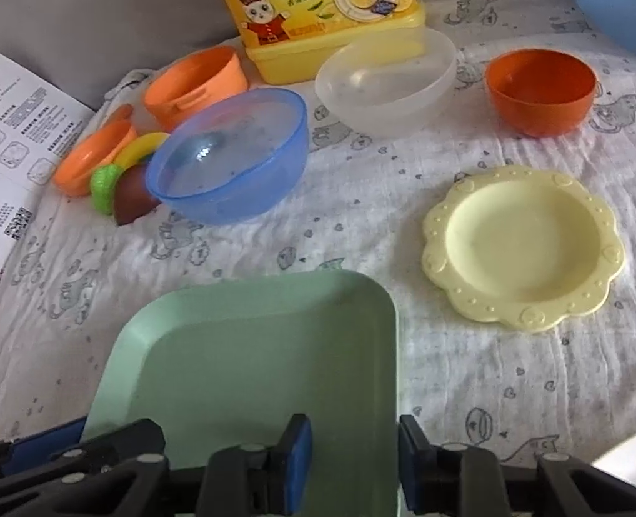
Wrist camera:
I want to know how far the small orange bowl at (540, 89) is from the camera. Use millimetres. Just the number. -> 255
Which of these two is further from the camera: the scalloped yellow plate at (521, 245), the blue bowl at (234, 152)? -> blue bowl
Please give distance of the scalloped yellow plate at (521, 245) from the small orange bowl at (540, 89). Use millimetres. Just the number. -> 119
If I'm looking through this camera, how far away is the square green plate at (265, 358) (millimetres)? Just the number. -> 184
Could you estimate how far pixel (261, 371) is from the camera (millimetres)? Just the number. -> 181
